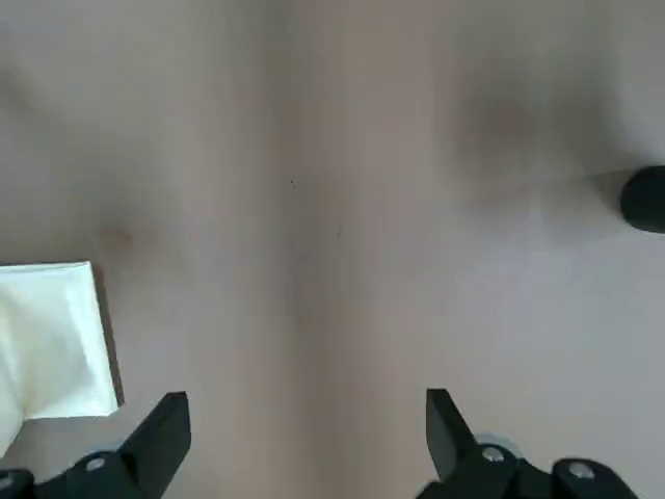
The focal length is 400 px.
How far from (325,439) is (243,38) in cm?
62.4

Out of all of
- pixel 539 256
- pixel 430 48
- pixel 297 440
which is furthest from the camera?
pixel 297 440

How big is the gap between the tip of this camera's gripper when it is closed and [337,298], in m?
0.46

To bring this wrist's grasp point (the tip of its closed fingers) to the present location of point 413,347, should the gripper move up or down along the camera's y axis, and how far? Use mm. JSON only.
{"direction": "down", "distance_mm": 97}

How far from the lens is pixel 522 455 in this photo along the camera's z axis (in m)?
0.66

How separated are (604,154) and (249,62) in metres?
0.52

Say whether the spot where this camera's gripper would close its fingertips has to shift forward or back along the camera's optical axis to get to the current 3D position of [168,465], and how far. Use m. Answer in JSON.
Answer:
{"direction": "back", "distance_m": 0.026}

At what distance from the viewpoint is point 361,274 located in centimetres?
61.1

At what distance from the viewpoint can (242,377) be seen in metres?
0.64

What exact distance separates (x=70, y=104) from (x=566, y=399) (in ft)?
2.89

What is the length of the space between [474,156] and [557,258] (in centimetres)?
20.1

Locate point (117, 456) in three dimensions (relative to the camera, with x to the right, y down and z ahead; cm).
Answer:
(-5.7, 5.4, 10.5)

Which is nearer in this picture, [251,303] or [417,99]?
[417,99]

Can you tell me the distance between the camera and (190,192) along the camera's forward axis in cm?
59.3

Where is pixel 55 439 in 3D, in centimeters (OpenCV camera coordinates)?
(-46.7, 31.5, 67.0)

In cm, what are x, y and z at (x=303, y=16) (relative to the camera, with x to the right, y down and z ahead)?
(-4.1, -32.3, 54.9)

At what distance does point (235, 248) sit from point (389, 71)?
339mm

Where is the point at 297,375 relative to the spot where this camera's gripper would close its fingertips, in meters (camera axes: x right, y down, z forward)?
(-0.049, 0.144, 0.486)

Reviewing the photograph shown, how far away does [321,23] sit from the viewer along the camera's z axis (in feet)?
1.80

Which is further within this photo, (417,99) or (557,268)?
(557,268)

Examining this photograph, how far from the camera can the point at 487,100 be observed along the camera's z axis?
0.56 meters

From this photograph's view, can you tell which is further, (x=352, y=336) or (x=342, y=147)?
(x=352, y=336)

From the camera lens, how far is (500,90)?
0.56m

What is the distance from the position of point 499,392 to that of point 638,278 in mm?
274

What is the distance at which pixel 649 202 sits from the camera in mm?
522

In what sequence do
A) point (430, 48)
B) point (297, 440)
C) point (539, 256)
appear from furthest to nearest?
point (297, 440)
point (539, 256)
point (430, 48)

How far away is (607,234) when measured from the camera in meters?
0.59
